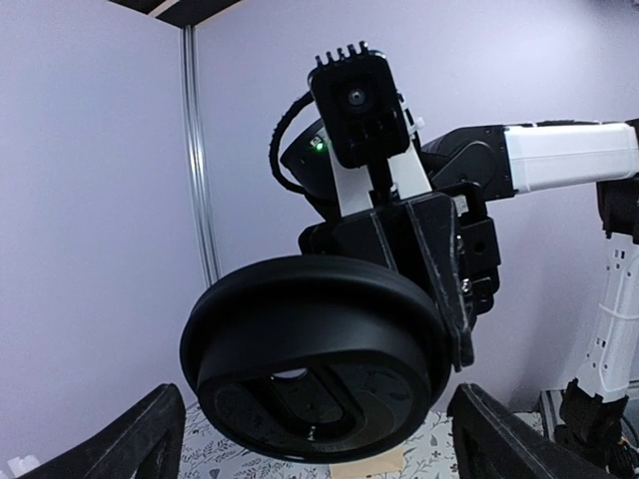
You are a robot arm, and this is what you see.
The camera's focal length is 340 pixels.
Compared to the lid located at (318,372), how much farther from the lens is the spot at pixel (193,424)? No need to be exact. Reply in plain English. It's 52 centimeters deeper.
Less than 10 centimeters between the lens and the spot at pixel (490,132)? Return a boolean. False
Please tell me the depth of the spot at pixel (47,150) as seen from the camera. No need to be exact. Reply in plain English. Approximately 46 centimeters.
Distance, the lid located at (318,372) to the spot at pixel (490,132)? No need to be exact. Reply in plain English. ~23 centimeters
